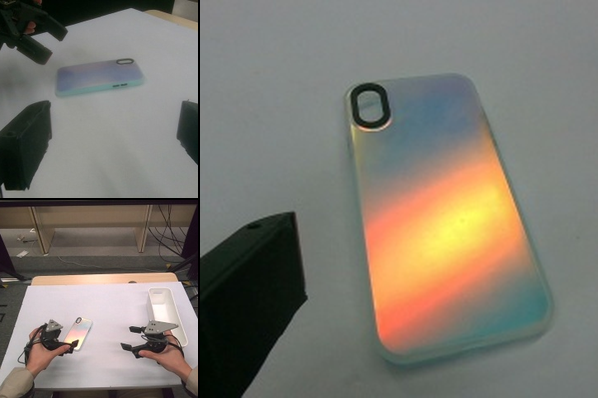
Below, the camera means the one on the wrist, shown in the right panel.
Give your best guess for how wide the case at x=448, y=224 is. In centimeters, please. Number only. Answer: 7.6
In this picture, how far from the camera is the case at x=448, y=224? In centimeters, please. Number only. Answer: 17.1
